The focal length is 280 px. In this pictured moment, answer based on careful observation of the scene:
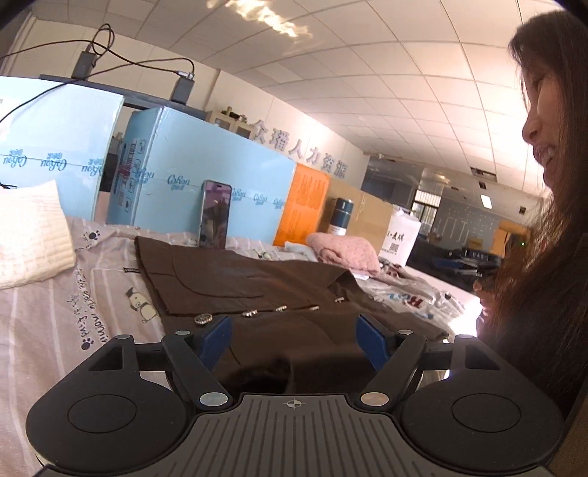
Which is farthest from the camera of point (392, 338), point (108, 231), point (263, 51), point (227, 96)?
point (227, 96)

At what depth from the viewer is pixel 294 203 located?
924mm

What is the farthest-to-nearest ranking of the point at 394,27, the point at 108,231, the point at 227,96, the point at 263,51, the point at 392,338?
the point at 227,96, the point at 263,51, the point at 394,27, the point at 108,231, the point at 392,338

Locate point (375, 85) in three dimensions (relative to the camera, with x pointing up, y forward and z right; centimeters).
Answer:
(217.5, 298.2, 104.6)

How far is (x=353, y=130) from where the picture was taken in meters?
5.103

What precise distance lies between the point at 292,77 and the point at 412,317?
13.248 ft

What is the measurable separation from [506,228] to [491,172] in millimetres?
1399

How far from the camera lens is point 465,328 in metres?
0.540

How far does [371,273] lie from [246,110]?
4.376m

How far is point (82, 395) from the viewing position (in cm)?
4.8

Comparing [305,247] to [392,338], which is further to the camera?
[305,247]

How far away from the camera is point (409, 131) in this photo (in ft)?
13.418

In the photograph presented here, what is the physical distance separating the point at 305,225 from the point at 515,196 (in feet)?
18.948

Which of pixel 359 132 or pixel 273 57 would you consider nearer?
pixel 273 57

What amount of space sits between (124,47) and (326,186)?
4.034 metres

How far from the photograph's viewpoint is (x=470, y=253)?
0.410m

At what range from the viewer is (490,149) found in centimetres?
325.5

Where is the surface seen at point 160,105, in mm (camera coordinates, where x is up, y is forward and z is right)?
(315, 471, -288)

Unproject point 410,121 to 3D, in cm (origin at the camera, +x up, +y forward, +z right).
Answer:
(205.8, 368.1, 180.8)

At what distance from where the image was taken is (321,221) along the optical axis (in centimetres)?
102.4

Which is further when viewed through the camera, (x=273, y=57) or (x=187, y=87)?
(x=273, y=57)

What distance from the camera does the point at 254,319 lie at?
323 mm

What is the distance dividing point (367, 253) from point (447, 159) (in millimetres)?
5035
